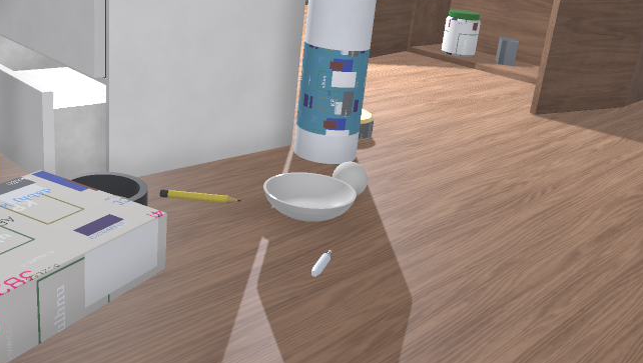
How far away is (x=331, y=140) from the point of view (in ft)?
3.00

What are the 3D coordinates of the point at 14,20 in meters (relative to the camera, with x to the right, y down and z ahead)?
(-0.384, -0.202, 0.860)

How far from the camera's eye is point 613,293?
66.7 cm

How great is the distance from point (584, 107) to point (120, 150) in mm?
967

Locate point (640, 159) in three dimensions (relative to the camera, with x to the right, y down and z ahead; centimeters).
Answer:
(51.8, -3.6, 110.2)

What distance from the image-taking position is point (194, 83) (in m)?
0.83

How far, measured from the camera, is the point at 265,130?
93.8 centimetres

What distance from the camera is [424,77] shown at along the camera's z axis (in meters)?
1.52

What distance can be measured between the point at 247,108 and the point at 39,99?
271 mm

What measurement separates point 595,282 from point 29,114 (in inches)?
24.19

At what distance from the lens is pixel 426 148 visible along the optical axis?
103.6 cm

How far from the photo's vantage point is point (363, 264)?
26.34 inches

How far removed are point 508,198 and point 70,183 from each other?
20.82 inches

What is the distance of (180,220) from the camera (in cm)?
71.7

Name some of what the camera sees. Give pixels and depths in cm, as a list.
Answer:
- plug [320,264]: 64.2 cm
- bottle [336,51]: 87.0 cm
- pen [197,196]: 76.4 cm
- bowl [308,196]: 79.7 cm
